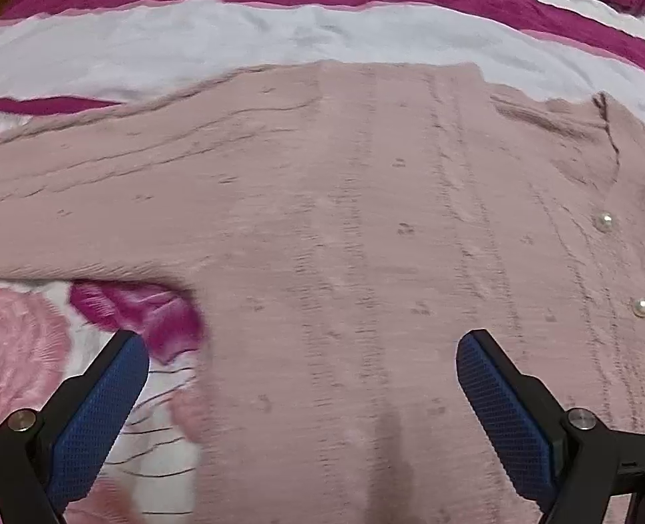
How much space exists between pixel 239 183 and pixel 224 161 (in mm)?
20

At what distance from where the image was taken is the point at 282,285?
18.7 centimetres

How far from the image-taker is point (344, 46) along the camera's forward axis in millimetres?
312

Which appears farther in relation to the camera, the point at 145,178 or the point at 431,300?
the point at 145,178

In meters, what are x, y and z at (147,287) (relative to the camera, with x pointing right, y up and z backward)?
(-0.084, -0.013, -0.184)

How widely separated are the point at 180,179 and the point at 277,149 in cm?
5.9

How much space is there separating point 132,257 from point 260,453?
0.109 m

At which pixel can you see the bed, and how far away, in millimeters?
(276, 33), 318 millimeters

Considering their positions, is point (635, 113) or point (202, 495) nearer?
point (202, 495)

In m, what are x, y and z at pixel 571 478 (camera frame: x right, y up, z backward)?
(0.043, -0.039, -0.055)

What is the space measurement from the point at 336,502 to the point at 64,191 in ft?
0.737

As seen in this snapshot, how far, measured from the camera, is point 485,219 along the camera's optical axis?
21.9 cm

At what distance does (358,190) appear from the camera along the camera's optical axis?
8.68 inches

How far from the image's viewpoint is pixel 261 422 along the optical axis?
15.3cm

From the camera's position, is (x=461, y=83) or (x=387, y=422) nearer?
(x=387, y=422)

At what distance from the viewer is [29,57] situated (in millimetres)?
292

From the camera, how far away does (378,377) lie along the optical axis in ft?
0.549

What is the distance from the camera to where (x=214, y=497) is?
137mm

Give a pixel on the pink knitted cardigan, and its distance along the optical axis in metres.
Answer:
(370, 206), 0.216 metres
